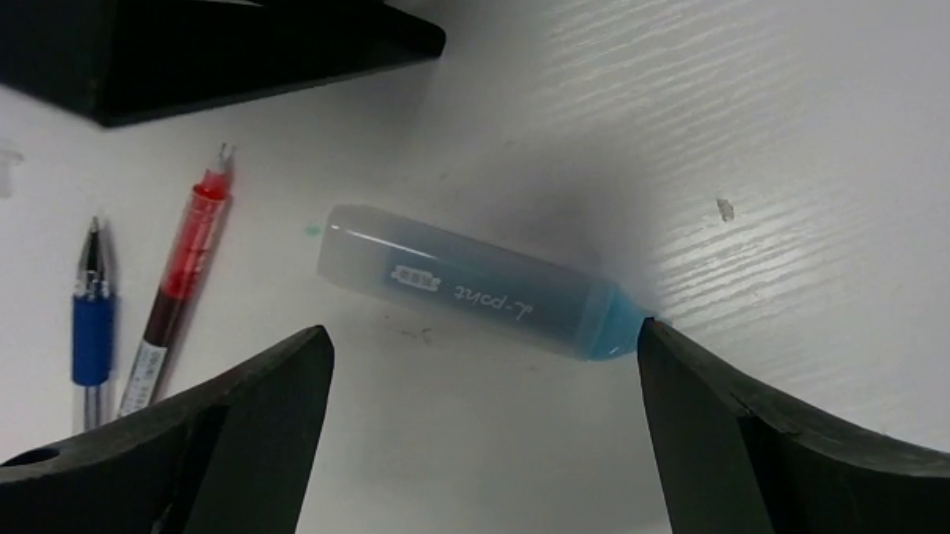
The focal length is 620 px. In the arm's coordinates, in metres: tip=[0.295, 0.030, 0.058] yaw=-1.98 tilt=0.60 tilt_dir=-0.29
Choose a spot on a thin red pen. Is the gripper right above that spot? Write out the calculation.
Thin red pen: at (204, 212)
Spot straight below the gripper: (493, 304)
Offset right in the image: about -0.080 m
Offset up in the image: about 0.025 m
Image right, in the arm's axes = (cos(yaw), sin(yaw)) = (cos(-1.98), sin(-1.98)) = (-0.398, -0.917)
Image up, in the arm's axes = (-sin(yaw), cos(yaw)) = (0.917, -0.398)
Move = offset right * image right + offset up * image up = -0.080 * (-0.398, -0.917) + 0.025 * (0.917, -0.398) = (0.055, 0.063) m
New position = tip + move = (0.295, 0.030) + (0.055, 0.063) = (0.350, 0.093) m
Distance to move = sqrt(0.055^2 + 0.063^2) = 0.084 m
Lined up (within 0.02 m)? 0.084 >= 0.02, so no
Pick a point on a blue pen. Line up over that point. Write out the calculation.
Blue pen: at (91, 296)
Spot straight below the gripper: (493, 304)
Offset right in the image: about -0.120 m
Offset up in the image: about 0.000 m
Image right, in the arm's axes = (cos(yaw), sin(yaw)) = (cos(-1.98), sin(-1.98)) = (-0.398, -0.917)
Image up, in the arm's axes = (-sin(yaw), cos(yaw)) = (0.917, -0.398)
Move = offset right * image right + offset up * image up = -0.120 * (-0.398, -0.917) + 0.000 * (0.917, -0.398) = (0.048, 0.110) m
New position = tip + move = (0.295, 0.030) + (0.048, 0.110) = (0.343, 0.140) m
Distance to move = sqrt(0.048^2 + 0.110^2) = 0.120 m
Lined up before moving (within 0.02 m)? 0.120 >= 0.02, so no
